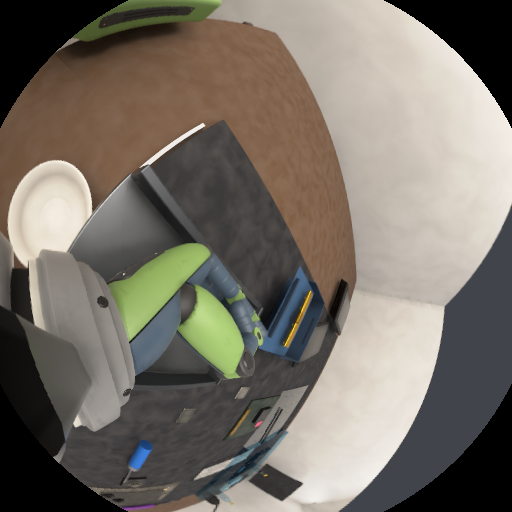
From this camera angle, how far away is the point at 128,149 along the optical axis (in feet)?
0.54

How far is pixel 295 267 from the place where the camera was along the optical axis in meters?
0.53

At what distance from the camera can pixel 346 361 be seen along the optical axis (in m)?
1.73

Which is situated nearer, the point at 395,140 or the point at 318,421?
the point at 395,140

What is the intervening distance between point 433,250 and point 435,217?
39.8cm

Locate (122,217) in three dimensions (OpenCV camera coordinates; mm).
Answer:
(-114, -33, 114)

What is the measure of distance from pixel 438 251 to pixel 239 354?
6.092 feet

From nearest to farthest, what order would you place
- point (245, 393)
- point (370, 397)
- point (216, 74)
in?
1. point (216, 74)
2. point (245, 393)
3. point (370, 397)

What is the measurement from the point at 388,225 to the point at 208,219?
148.2cm

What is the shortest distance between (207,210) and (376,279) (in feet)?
7.36

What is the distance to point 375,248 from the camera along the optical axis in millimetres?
1430

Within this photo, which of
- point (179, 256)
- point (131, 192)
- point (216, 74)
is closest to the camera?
point (179, 256)

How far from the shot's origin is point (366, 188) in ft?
3.33

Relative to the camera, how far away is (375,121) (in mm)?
597

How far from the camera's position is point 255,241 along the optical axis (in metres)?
0.38

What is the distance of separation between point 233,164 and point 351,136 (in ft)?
3.18

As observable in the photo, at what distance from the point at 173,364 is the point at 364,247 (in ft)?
5.95

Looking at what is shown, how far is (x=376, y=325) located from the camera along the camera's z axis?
179.1 cm

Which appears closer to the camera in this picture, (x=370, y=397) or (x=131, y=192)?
(x=131, y=192)

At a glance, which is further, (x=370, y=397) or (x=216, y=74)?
(x=370, y=397)

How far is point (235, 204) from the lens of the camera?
321 mm

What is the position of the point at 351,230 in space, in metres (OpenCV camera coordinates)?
(0.748, -0.200, 1.198)

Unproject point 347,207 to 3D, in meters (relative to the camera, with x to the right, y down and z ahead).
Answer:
(0.629, -0.334, 1.039)
